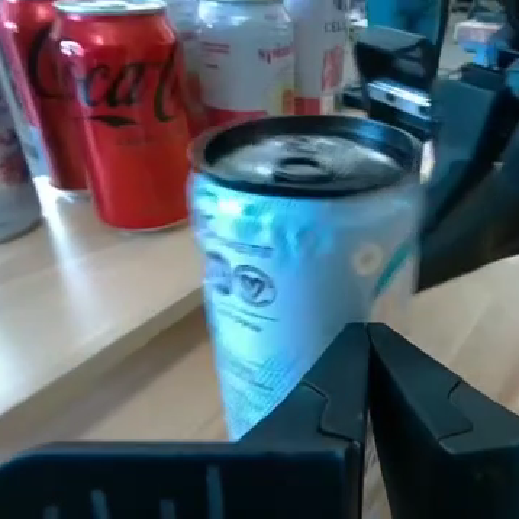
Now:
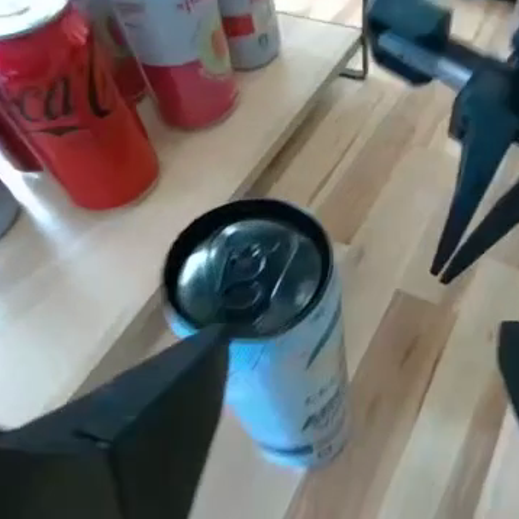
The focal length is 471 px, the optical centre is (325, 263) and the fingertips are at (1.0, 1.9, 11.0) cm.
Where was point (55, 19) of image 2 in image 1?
[148, 13]
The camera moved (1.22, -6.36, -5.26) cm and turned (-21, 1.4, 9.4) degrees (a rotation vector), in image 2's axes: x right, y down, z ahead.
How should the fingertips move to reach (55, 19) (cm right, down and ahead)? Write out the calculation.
Match in image 1: (148, 13)
Lens distortion: small
Without the rotation = (148, 13) rotated by (21, -1.4, -9.4) degrees = (5, -231)
Parallax in y = -231 - 19 = -250 px
Pixels from centre = -231 - 263 = -494 px
Depth = (focal length * move down - pixels from centre * move ahead) / parallax = (471 * (-6.36) - (-494) * (-5.26)) / (-250) = (-2995.56 - 2598.44) / (-250) = -5594 / (-250) = 22.4 cm
Right of the camera ≈ -13.0 cm
Down from the camera ≈ -11.8 cm
Offset = (right, down, depth) - fingertips = (-13.0, -11.8, 22.4) - (1.0, 1.9, 11.0) = (-14.0, -13.7, 11.4) cm
Between the fingers? no
